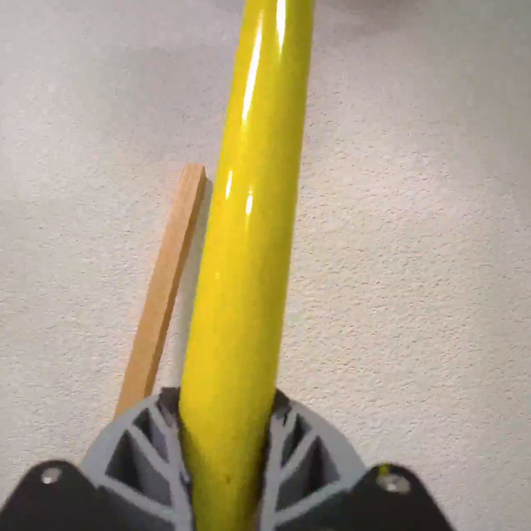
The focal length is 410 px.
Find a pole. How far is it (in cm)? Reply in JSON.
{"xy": [247, 225], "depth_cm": 11.3}
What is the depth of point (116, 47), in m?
0.452
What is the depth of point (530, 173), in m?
0.333
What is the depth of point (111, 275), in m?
0.391
